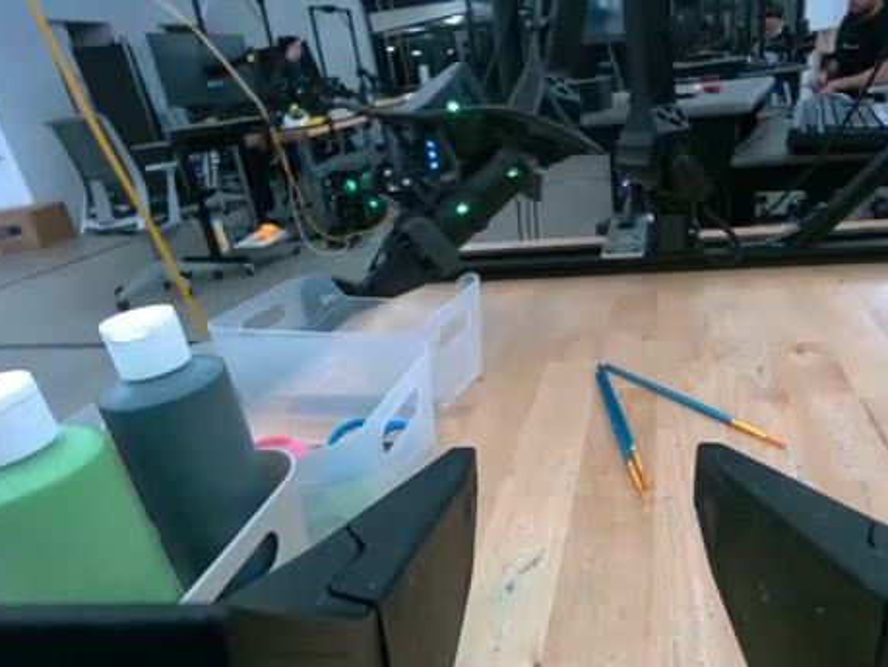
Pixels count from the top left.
To be level with the green bottle, the gripper must still advance 0.067 m.
In the gripper's frame, the green bottle sits relative to its pointing line, up or down, at 0.056 m down.
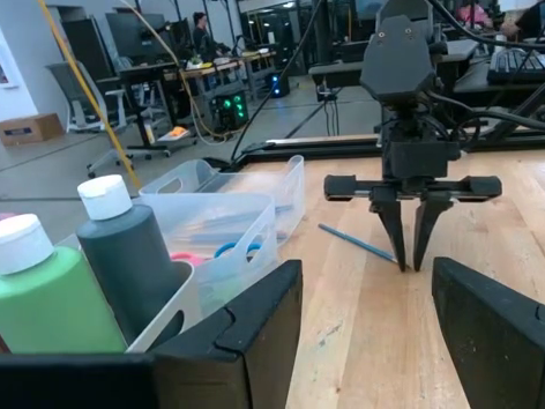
To be level with the green bottle, the gripper must still advance 0.067 m.
In the gripper's frame, the green bottle sits relative to its pointing line, up or down, at 0.055 m down.
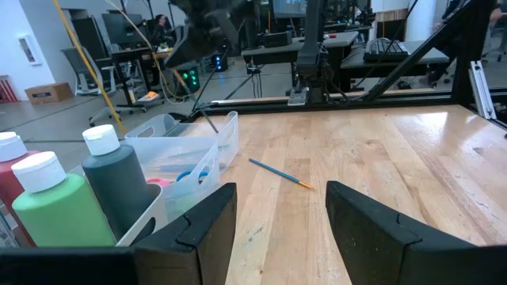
To be level with the green bottle, the gripper must still advance 0.067 m.
In the gripper's frame, the green bottle sits relative to its pointing line, up or down, at 0.055 m down.
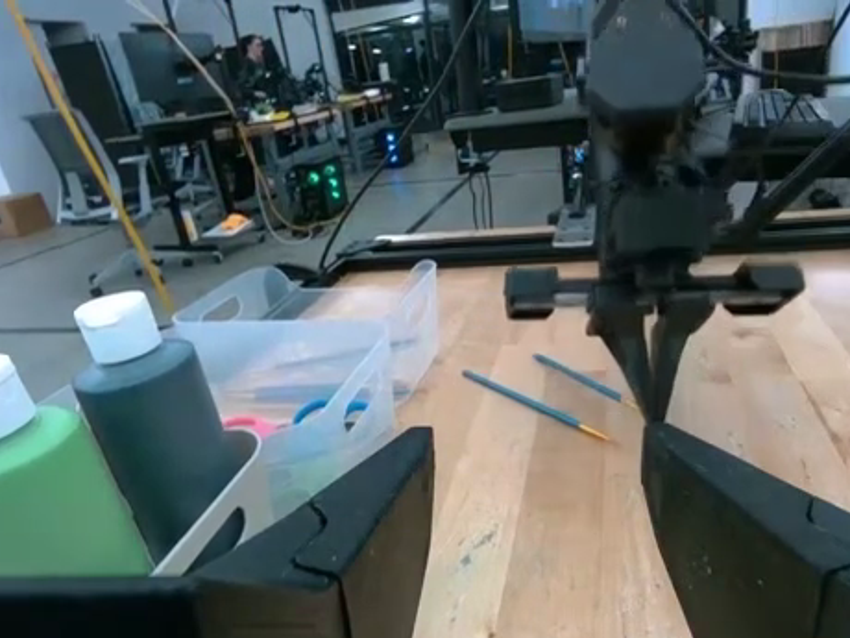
To be level with the green bottle, the gripper must still advance 0.067 m.
In the gripper's frame, the green bottle sits relative to its pointing line, up or down, at 0.055 m down.
